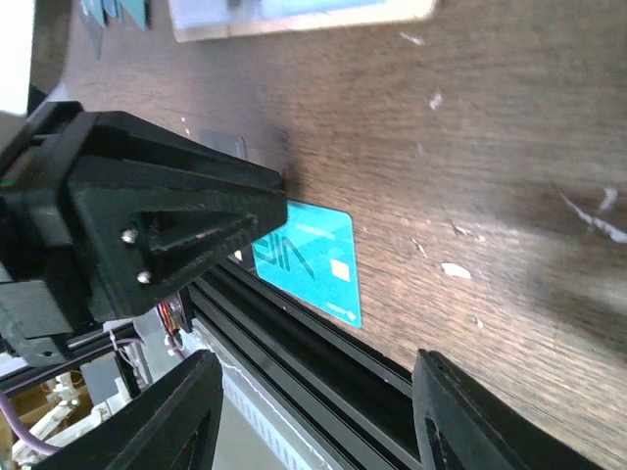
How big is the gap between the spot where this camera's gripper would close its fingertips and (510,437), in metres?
0.048

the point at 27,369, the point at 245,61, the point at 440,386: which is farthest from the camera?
the point at 27,369

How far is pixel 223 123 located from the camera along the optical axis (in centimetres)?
20.9

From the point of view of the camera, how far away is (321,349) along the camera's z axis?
22.6cm

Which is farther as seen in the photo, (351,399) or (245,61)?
(351,399)

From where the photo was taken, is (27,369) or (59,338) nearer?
(59,338)

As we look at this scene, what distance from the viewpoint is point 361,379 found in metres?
0.202

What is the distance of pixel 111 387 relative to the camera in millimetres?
1293

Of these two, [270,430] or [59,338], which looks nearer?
[59,338]

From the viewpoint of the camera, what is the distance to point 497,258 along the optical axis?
108mm

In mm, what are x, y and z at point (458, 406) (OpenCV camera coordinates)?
(27, 31, 69)

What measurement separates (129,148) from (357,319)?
0.121 m

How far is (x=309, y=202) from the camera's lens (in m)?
0.170

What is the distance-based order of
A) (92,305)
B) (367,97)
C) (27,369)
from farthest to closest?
(27,369), (92,305), (367,97)

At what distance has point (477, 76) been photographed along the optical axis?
96 mm

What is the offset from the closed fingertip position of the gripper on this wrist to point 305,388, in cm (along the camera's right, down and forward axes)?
(-0.5, 5.9, 13.7)

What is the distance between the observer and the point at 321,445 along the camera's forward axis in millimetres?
236

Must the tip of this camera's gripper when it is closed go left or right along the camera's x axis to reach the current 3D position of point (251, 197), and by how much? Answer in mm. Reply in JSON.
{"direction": "left", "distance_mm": 26}

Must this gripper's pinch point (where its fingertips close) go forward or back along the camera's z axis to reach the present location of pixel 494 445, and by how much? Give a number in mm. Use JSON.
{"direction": "back", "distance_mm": 38}

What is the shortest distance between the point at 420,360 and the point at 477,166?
5.4 cm

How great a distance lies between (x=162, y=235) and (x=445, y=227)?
12.6 cm

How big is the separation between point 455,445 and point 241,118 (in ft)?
0.547

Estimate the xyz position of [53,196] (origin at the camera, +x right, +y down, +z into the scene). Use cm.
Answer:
(-7.7, -1.2, 11.3)

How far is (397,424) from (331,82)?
5.94 inches

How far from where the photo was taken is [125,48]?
29.2 cm

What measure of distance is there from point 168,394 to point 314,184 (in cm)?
11.0

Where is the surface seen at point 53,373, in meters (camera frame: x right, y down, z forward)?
(-0.456, 0.245, 0.667)
